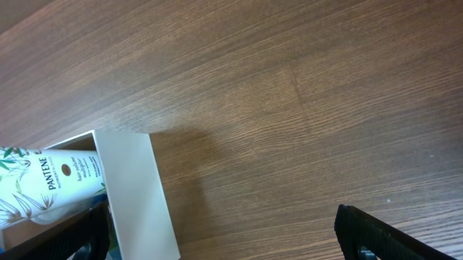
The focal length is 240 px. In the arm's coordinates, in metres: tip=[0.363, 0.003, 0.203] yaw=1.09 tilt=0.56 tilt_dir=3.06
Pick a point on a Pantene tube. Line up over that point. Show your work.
Pantene tube: at (51, 178)
Going straight down, the gripper lands at: (269, 169)
Gap right in the picture ≈ -0.178 m
Gap up in the picture ≈ -0.002 m
Picture right, in the arm's axes = (cos(yaw), sin(yaw)) = (cos(1.09), sin(1.09)) = (0.462, 0.887)
Picture up, in the arm's axes = (-sin(yaw), cos(yaw)) = (-0.887, 0.462)
Move = gap right × picture right + gap up × picture up = -0.178 × (0.462, 0.887) + (-0.002) × (-0.887, 0.462) = (-0.080, -0.159) m
Goal = tip + move = (0.363, 0.003) + (-0.080, -0.159) = (0.283, -0.156) m
Distance to move = √((-0.080)² + (-0.159)²) = 0.178 m
Lined up before moving (within 0.02 m)? 0.178 ≥ 0.02, so no
